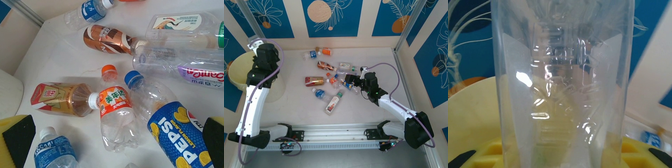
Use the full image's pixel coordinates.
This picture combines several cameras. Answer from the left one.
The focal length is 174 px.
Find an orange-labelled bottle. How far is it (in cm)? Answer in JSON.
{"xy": [115, 115], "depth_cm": 25.5}
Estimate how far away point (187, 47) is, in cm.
26.7
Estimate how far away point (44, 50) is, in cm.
63.9
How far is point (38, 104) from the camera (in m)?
0.368
